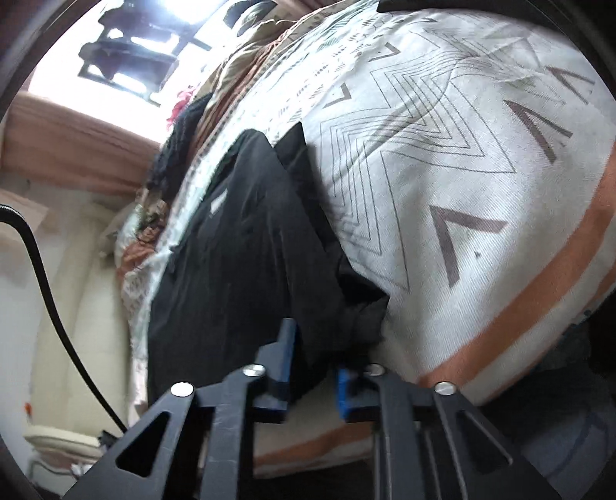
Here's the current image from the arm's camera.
how much behind pixel (293, 144) is pixel (171, 215)
Tell me briefly.
Answer:
About 60.3 centimeters.
i need the depth for pixel (181, 108)
Tell me briefly.
Answer:
Close to 126.6 centimeters.
Which one is less deep in the scene, pixel (112, 327) or pixel (278, 385)? Tell me briefly.
Answer:
Looks like pixel (278, 385).
